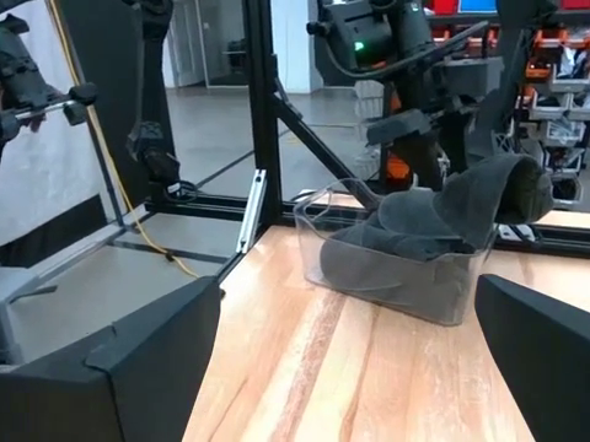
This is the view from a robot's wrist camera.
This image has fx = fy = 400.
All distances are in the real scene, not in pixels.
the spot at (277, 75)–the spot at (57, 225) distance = 2.31 metres
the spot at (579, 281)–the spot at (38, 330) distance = 2.17 metres
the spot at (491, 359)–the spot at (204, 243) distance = 2.35 metres
